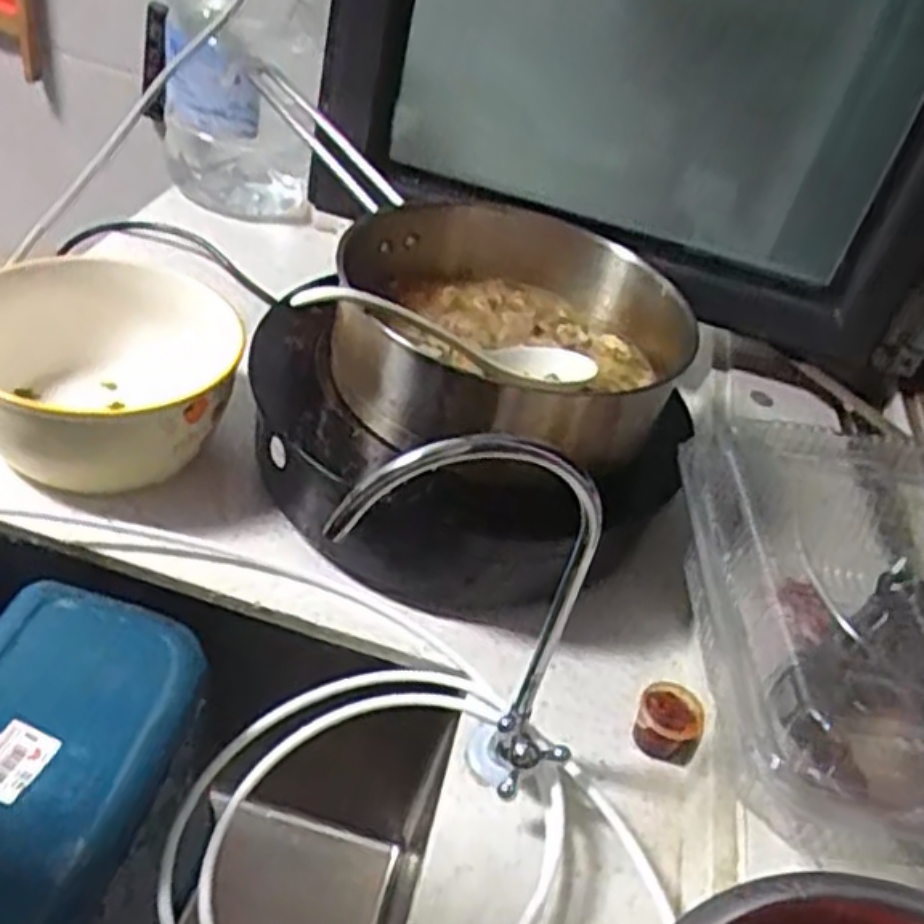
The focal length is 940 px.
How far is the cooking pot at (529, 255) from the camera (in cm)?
66.7
